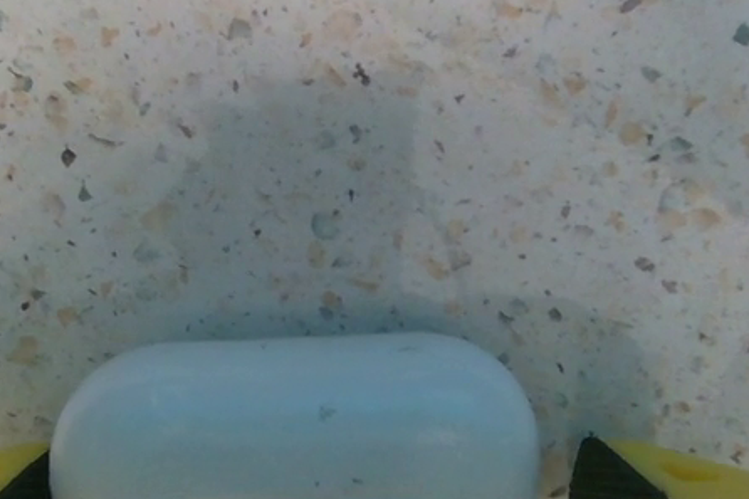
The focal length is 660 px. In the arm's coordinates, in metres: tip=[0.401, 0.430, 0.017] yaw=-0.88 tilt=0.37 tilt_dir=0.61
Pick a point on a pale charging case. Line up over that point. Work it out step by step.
Pale charging case: pixel (296, 483)
Going straight down, the gripper lands at: (324, 472)
Offset right in the image ≈ -0.003 m
Offset up in the image ≈ 0.008 m
Image right, in the arm's axes = (cos(yaw), sin(yaw)) = (cos(-0.88), sin(-0.88)) = (0.637, -0.771)
Image up, in the arm's axes = (-sin(yaw), cos(yaw)) = (0.771, 0.637)
Move = offset right · image right + offset up · image up = -0.003 · (0.637, -0.771) + 0.008 · (0.771, 0.637) = (0.004, 0.007) m
New position = tip + move = (0.401, 0.430) + (0.004, 0.007) = (0.405, 0.437) m
Distance to move = √(0.004² + 0.007²) = 0.008 m
Lined up before moving (within 0.02 m)? 0.008 < 0.02, so yes
